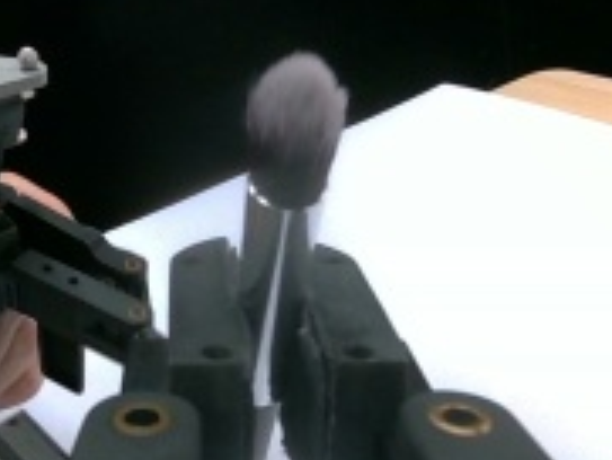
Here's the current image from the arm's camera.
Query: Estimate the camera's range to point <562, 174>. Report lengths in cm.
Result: 45.8cm
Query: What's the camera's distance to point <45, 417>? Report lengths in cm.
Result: 35.4cm
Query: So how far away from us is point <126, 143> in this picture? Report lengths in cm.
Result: 92.0cm
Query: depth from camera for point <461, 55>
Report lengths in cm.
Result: 109.7cm
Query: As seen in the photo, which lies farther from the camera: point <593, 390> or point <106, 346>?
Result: point <593, 390>
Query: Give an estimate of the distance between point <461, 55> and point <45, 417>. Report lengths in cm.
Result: 88.7cm
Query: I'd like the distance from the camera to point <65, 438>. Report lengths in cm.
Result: 33.9cm
